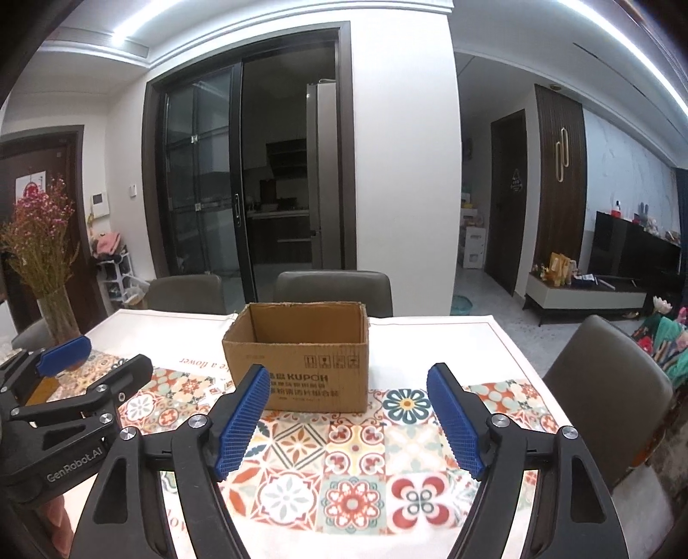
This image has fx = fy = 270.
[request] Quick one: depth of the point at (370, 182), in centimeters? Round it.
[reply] 135 centimeters
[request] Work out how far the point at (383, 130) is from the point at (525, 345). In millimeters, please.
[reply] 1863 millimeters
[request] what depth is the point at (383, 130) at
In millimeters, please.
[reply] 1224 millimeters
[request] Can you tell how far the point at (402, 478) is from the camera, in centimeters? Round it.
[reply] 31 centimeters
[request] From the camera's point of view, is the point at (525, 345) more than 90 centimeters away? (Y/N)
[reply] Y
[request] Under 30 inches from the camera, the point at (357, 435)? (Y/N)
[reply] Y
